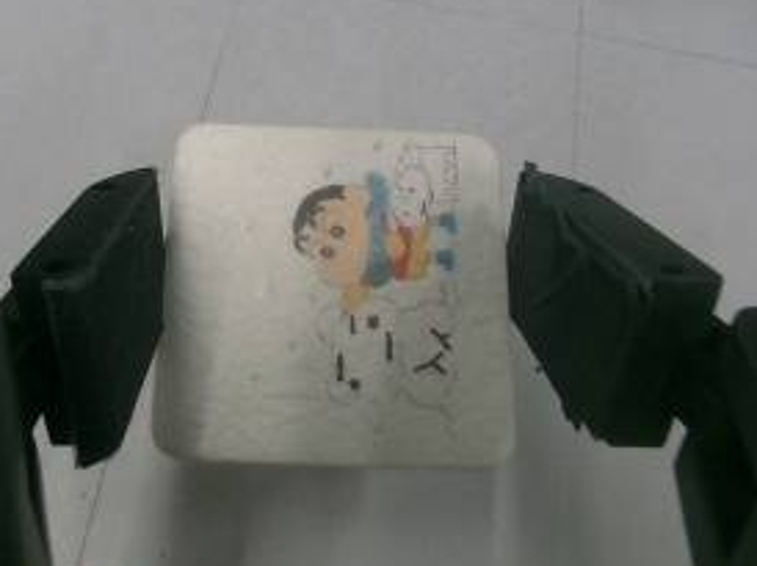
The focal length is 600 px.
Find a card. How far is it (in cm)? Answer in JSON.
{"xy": [332, 354], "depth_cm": 8.7}
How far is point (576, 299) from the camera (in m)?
0.08
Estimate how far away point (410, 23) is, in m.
0.16
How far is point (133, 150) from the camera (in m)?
0.14
